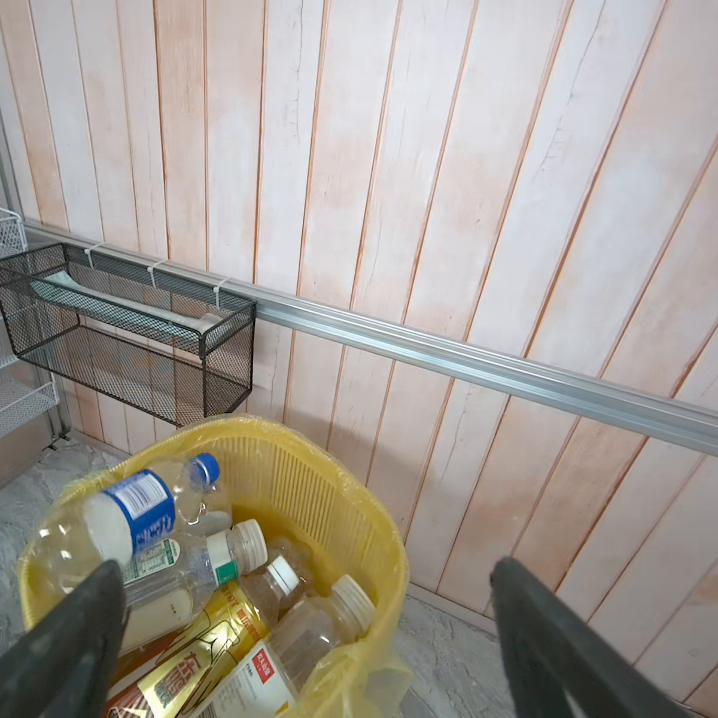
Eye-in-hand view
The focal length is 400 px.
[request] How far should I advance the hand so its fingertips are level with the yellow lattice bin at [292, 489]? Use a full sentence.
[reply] The remaining forward travel before the fingers are even with the yellow lattice bin at [292, 489] is 25.9cm.
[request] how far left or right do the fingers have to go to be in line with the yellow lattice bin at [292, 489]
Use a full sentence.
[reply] The left/right gap between the gripper fingers and the yellow lattice bin at [292, 489] measures 1.0cm to the left.
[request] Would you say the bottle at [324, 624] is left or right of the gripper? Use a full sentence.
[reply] To line up with the bottle at [324, 624], the gripper must shift right.
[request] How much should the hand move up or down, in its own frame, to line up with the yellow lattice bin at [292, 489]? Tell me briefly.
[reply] Move 22.8cm down.
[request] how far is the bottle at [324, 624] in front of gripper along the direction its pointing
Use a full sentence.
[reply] Ignoring sideways offset, the bottle at [324, 624] is ahead of the fingertips along the gripper's axis by 13.9cm.
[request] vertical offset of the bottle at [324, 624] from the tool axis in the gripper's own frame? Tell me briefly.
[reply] The gripper should go 24.9cm down.
